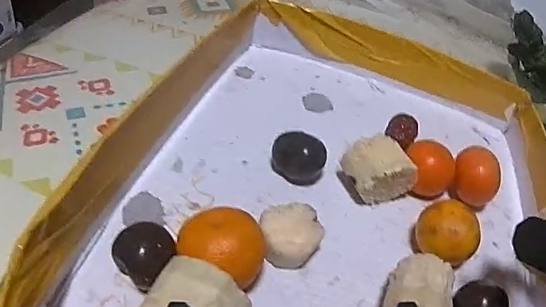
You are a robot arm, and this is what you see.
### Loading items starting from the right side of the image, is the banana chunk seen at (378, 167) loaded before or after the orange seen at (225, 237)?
before

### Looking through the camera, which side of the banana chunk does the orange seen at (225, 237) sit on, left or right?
left

